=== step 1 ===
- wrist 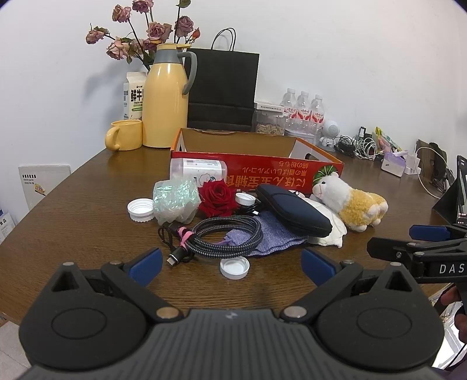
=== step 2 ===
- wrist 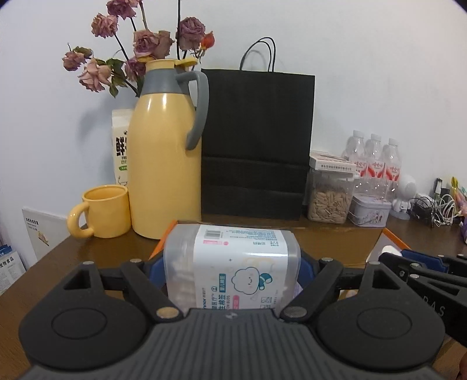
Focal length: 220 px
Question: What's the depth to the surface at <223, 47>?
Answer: The surface at <223, 47> sits about 48.2 cm away.

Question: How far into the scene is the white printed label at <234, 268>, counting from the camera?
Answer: Around 10.2 cm.

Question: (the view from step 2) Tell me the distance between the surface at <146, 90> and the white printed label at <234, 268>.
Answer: It's about 33.3 cm.

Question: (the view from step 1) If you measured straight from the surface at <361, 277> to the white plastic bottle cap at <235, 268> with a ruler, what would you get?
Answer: approx 14.5 cm

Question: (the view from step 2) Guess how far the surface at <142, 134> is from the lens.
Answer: 31.7 cm or so.

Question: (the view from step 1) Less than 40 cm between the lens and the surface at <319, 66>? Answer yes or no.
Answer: no

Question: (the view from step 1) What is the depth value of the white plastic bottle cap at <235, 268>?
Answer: About 21.1 cm from the camera.

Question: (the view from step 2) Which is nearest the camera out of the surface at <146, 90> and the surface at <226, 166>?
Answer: The surface at <146, 90>, it seems.

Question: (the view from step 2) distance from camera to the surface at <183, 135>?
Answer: I'd estimate 32.9 cm.

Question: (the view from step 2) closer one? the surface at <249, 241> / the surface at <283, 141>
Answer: The surface at <249, 241> is in front.

